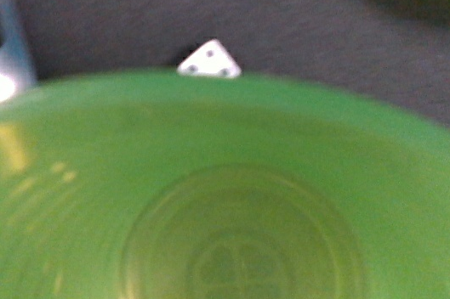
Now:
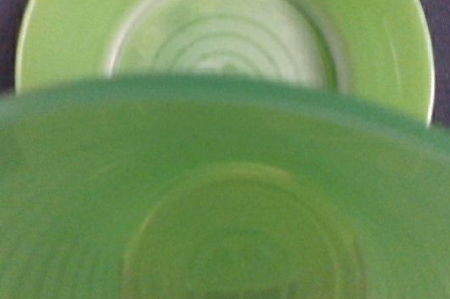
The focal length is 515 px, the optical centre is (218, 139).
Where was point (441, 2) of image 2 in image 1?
out of view
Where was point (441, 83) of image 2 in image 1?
out of view
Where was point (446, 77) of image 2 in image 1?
out of view
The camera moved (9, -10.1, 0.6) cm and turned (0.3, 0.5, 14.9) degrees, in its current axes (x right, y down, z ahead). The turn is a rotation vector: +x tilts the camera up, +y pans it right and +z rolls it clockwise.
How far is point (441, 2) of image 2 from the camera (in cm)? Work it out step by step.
Same point in image 1: out of view, so can't triangulate
Depth by eye ~ 19.2 cm
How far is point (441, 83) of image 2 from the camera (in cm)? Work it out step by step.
Same point in image 1: out of view, so can't triangulate
Depth by eye ~ 19.2 cm
